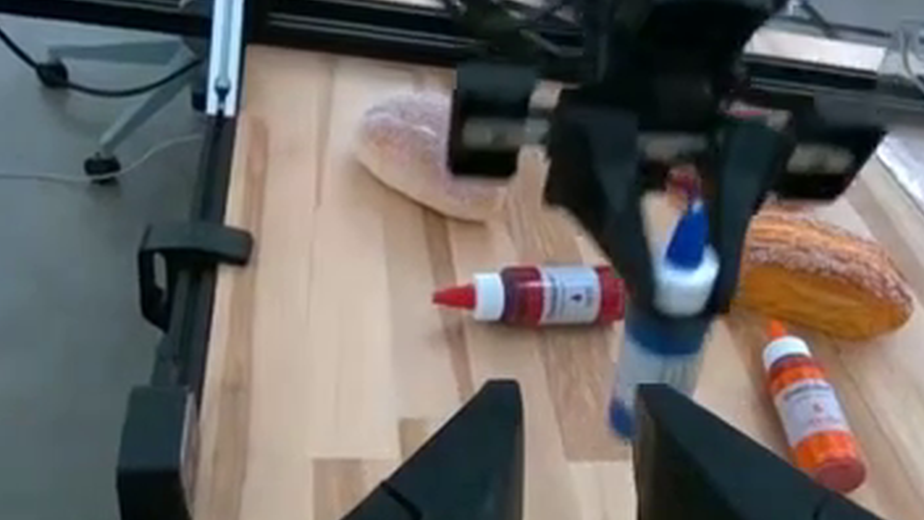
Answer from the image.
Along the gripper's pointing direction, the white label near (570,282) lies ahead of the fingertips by 38cm.
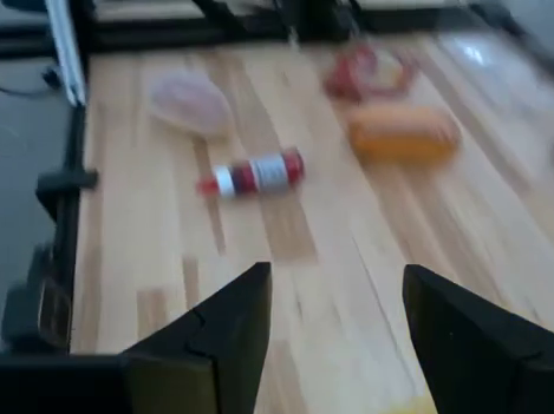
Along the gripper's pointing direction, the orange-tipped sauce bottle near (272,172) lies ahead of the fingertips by 31cm.
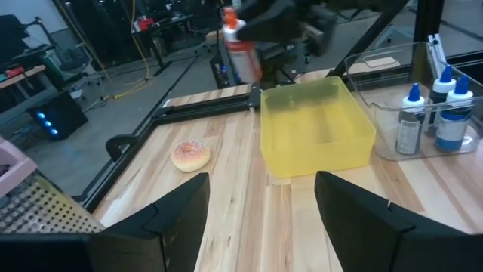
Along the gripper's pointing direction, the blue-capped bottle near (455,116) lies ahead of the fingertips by 25cm.
